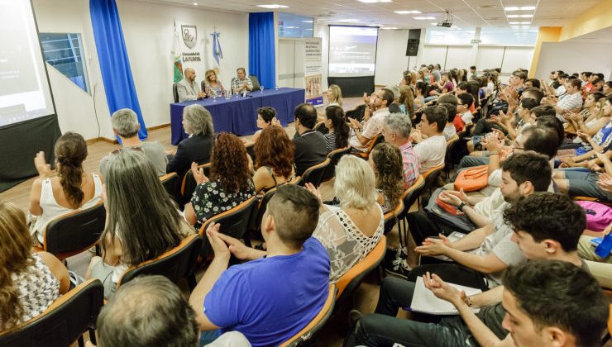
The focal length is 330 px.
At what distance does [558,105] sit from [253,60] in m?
7.46

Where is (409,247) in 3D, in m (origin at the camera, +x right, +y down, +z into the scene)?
(1.00, 0.71, 3.20)

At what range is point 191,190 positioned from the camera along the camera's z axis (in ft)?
10.4

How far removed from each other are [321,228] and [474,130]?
4.40 m

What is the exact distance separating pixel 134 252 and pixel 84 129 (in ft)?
19.3

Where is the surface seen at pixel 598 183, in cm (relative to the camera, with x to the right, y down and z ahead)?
(236, 8, 269)

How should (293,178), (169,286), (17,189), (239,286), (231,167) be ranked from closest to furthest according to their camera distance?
(169,286) < (239,286) < (231,167) < (293,178) < (17,189)

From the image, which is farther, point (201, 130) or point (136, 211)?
point (201, 130)

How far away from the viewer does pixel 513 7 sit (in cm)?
724

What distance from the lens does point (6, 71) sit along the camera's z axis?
4.21m

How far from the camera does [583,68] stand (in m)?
12.6

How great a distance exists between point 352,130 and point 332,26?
9957mm

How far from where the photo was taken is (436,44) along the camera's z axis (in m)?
16.4

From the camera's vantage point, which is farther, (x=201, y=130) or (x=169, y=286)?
(x=201, y=130)

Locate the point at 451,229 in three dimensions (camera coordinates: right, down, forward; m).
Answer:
(1.10, 0.42, 2.51)

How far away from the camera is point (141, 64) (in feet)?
23.3

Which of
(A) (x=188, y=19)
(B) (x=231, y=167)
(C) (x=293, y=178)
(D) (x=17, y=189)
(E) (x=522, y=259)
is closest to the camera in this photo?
(E) (x=522, y=259)

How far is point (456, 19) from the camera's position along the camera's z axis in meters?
10.8

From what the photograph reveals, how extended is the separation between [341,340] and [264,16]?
9.02 m

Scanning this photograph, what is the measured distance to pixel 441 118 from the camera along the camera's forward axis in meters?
3.29

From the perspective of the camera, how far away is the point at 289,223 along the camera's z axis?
4.26 feet

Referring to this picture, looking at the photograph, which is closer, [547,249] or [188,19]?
[547,249]

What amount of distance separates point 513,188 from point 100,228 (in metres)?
2.70
